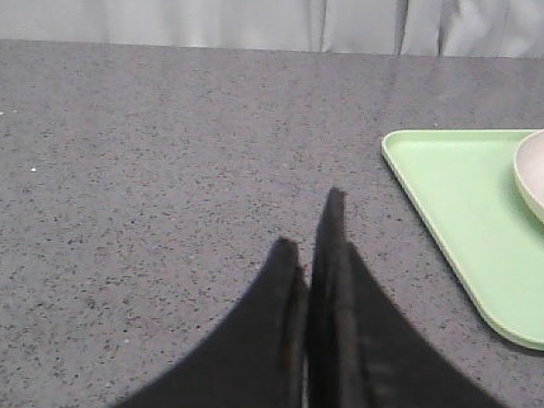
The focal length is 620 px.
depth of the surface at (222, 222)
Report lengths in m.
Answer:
0.467 m.
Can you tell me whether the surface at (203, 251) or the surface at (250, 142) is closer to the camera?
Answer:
The surface at (203, 251).
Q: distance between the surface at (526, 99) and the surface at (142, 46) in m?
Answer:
0.463 m.
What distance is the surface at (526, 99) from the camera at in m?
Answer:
0.711 m.
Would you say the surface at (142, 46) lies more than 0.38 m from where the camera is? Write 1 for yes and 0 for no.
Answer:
1
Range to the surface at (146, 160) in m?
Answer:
0.531 m.
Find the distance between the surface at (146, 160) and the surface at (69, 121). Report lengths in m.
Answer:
0.098 m.
